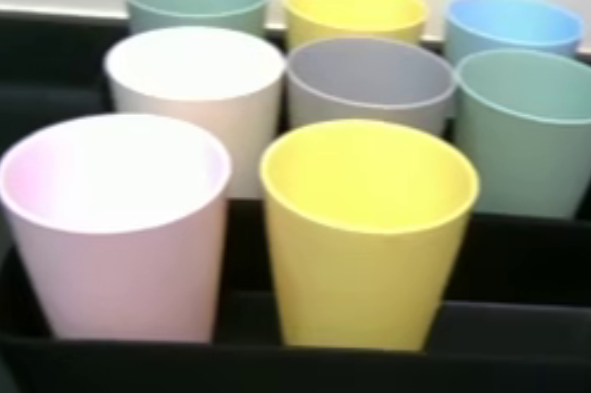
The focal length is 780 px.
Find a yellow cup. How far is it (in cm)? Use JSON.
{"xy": [370, 184], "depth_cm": 30.8}
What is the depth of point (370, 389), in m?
0.278
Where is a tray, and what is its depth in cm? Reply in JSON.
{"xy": [530, 325], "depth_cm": 35.1}
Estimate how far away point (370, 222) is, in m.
0.316
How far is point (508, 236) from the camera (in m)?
0.336
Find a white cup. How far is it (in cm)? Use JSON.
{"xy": [196, 75], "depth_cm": 35.3}
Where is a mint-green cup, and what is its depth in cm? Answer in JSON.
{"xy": [551, 98], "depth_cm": 38.1}
